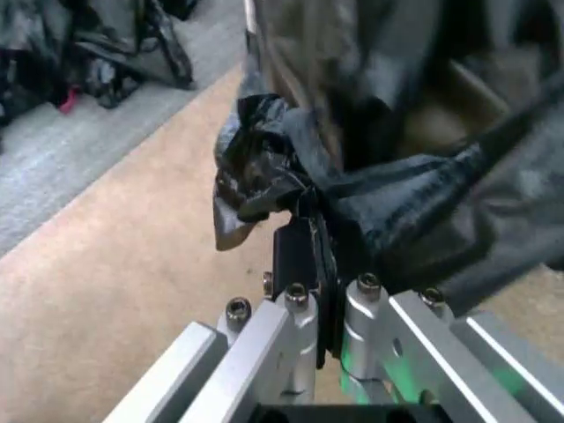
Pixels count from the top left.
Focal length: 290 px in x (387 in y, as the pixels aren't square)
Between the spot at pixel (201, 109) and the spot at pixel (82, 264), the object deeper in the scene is the spot at pixel (201, 109).
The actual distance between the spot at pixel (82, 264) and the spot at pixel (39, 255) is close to 10 centimetres.
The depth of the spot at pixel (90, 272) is 56 centimetres.
